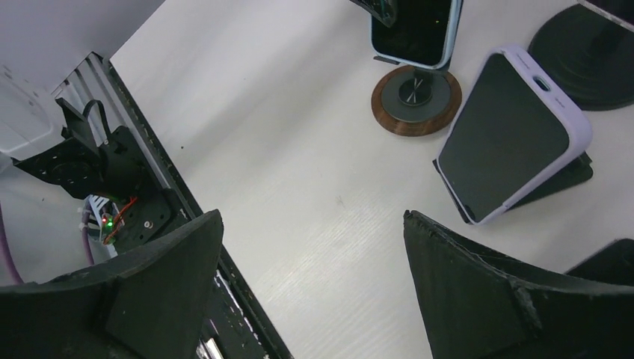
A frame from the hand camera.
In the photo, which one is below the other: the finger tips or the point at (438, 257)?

the point at (438, 257)

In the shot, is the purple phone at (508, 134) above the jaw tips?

yes

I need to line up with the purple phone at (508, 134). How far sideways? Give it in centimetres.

12.1 right

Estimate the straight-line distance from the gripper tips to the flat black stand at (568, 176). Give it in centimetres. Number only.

26.4

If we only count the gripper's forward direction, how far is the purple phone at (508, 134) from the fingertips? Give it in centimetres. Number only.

6.6

